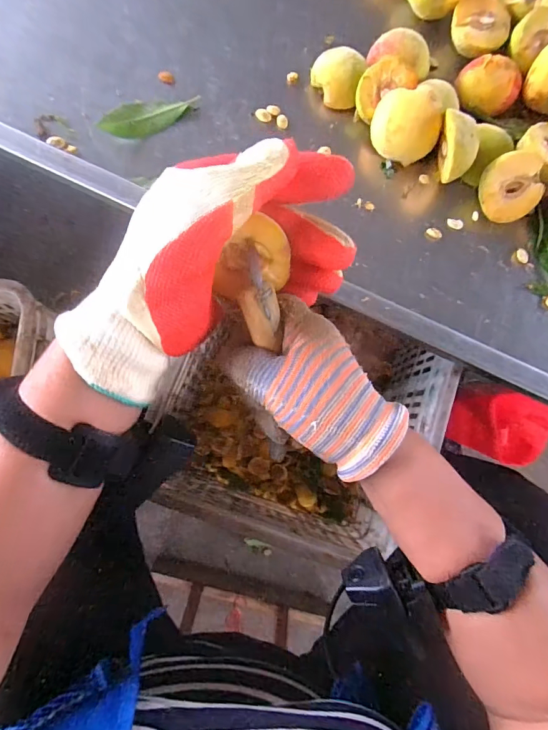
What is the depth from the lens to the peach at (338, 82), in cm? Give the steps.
Opposite edges: (337, 46), (337, 111)
Actual size parallel to the image plane ≈ 6.5 cm
Size in the image = 111 − 46 = 65 px
Focal length ≈ 400 px
Depth = focal length × actual size ÷ size in the image = 400 × 6.5 ÷ 65 = 40.0 cm
